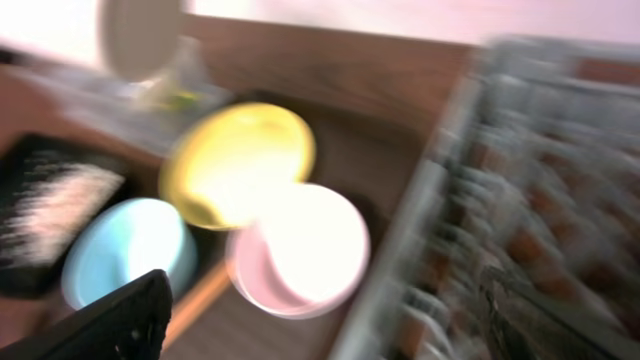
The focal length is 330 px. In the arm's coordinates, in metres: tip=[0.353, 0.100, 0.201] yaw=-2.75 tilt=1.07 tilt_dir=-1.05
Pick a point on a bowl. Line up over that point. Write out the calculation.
Bowl: at (298, 253)
Where the gripper would land: (361, 353)
Offset right in the picture: about -0.067 m
Offset up in the picture: about 0.103 m
Picture right, in the arm's axes = (cos(yaw), sin(yaw)) = (cos(-2.75), sin(-2.75)) = (-0.924, -0.382)
Picture up, in the arm's axes = (-sin(yaw), cos(yaw)) = (0.382, -0.924)
Move = offset right * picture right + offset up * picture up = -0.067 * (-0.924, -0.382) + 0.103 * (0.382, -0.924) = (0.101, -0.070) m
Target = tip + move = (0.353, 0.100) + (0.101, -0.070) = (0.454, 0.030) m
Distance to move = sqrt(0.101^2 + (-0.070)^2) = 0.123 m
Already lined up (within 0.02 m)? 0.123 >= 0.02, so no
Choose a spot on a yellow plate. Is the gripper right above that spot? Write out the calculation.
Yellow plate: at (245, 153)
Where the gripper would land: (361, 353)
Offset right in the picture: about -0.145 m
Offset up in the picture: about 0.250 m
Picture right, in the arm's axes = (cos(yaw), sin(yaw)) = (cos(-2.75), sin(-2.75)) = (-0.924, -0.382)
Picture up, in the arm's axes = (-sin(yaw), cos(yaw)) = (0.382, -0.924)
Move = offset right * picture right + offset up * picture up = -0.145 * (-0.924, -0.382) + 0.250 * (0.382, -0.924) = (0.229, -0.176) m
Target = tip + move = (0.353, 0.100) + (0.229, -0.176) = (0.582, -0.076) m
Distance to move = sqrt(0.229^2 + (-0.176)^2) = 0.289 m
Lined up (within 0.02 m)? 0.289 >= 0.02, so no
